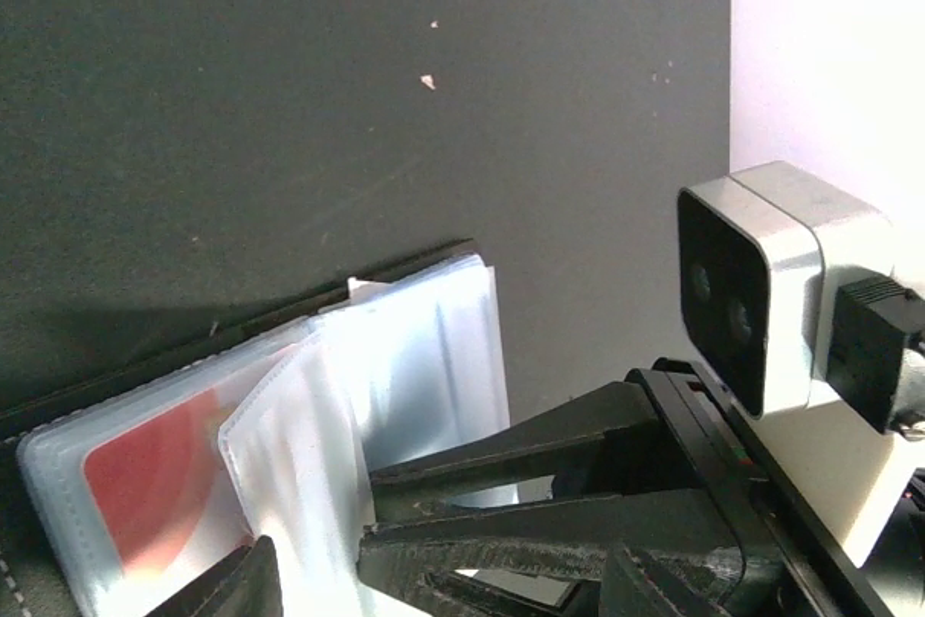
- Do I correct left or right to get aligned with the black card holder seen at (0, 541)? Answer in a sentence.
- The black card holder seen at (0, 541) lies to the gripper's left.
